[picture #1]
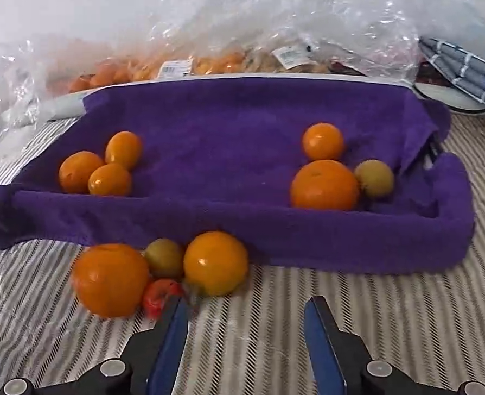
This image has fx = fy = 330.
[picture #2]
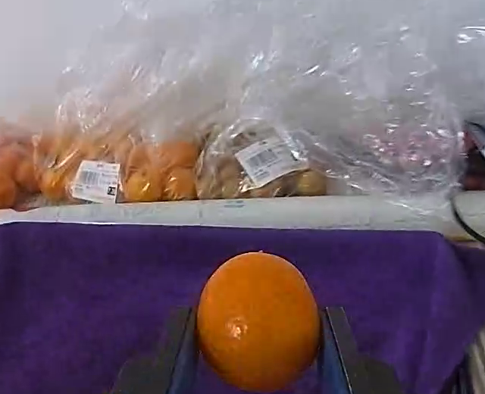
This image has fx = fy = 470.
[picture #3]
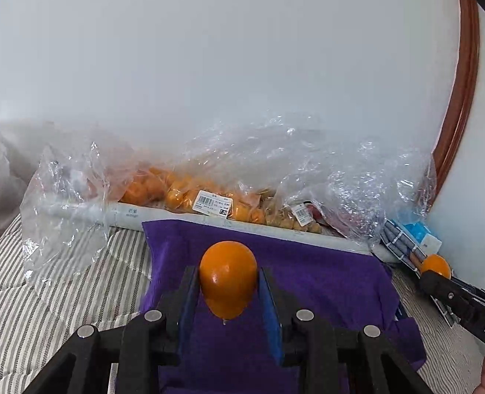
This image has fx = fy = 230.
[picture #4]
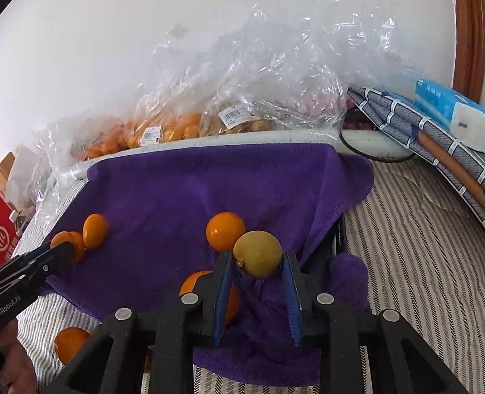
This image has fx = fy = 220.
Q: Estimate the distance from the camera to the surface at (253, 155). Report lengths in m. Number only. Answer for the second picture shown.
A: 0.38
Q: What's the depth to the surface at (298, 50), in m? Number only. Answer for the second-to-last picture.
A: 0.35
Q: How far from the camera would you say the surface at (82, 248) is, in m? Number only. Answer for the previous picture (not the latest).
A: 0.23
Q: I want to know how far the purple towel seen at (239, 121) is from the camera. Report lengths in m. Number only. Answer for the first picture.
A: 0.32
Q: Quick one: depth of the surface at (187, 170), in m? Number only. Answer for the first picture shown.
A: 0.27
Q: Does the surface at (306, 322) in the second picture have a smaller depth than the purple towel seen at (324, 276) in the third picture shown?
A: yes
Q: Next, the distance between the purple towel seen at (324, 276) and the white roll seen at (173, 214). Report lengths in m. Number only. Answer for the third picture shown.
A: 0.23
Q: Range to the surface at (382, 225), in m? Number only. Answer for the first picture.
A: 0.16
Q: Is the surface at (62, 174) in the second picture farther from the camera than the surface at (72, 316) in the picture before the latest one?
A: yes
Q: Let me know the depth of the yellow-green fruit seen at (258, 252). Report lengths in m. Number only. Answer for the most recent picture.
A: 0.11
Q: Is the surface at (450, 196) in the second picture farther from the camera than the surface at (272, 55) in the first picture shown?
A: no
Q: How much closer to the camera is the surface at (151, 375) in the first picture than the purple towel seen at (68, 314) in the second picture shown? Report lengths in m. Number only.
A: 0.24
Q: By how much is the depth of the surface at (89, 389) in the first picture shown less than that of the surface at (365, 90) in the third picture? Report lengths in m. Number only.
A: 0.34
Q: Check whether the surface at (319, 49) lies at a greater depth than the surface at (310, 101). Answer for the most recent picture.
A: no
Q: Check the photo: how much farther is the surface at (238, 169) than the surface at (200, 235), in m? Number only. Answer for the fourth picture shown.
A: 0.05
